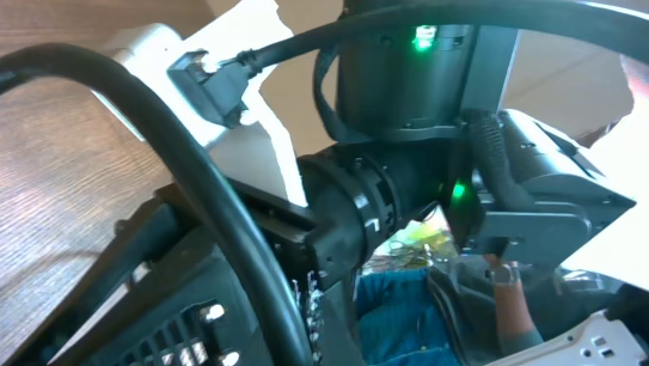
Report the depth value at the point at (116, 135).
~14.9 in.
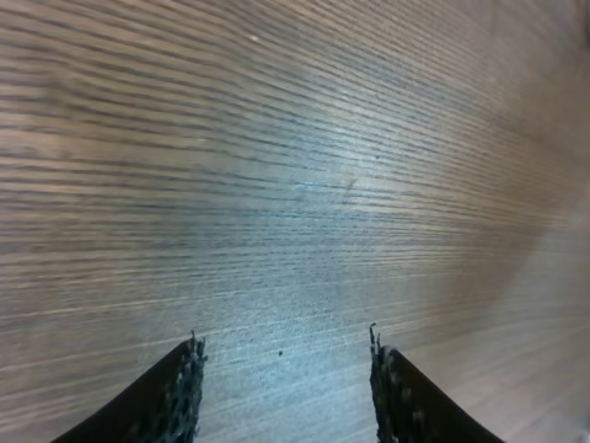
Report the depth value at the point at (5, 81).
~3.3 in.
